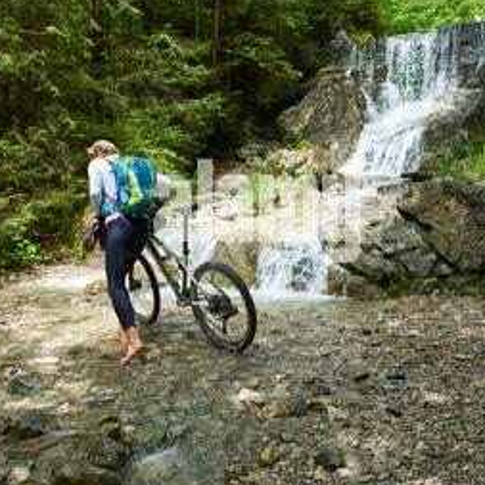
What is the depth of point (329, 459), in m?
3.57
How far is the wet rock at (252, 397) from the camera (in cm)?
463.3
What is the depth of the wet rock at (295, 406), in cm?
434.4
